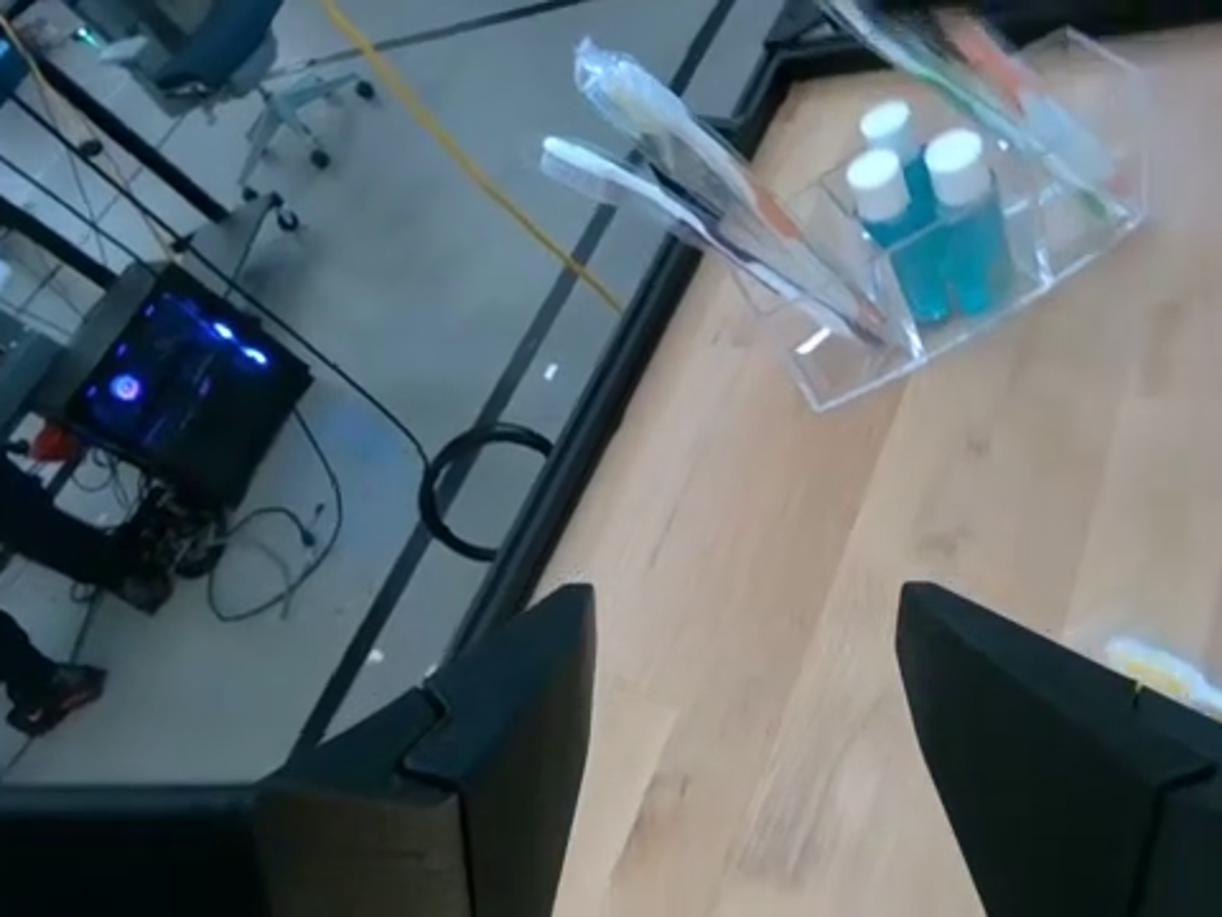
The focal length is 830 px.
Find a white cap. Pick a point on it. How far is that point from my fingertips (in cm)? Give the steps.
Where the fingertips would meet: at (742, 610), depth ≈ 11.0 cm
White cap: at (961, 179), depth ≈ 33.5 cm
Forward = object depth - fingertip depth = 33.5 - 11.0 = 22.5 cm
Right of the fingertips ≈ 11.1 cm
Down from the fingertips ≈ -13.6 cm
Distance = √(forward² + right² + down²) = √(22.5² + 11.1² + (-13.6)²) = 28.5 cm
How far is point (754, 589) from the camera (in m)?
0.382
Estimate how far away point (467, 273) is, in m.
2.346
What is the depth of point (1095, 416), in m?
0.347
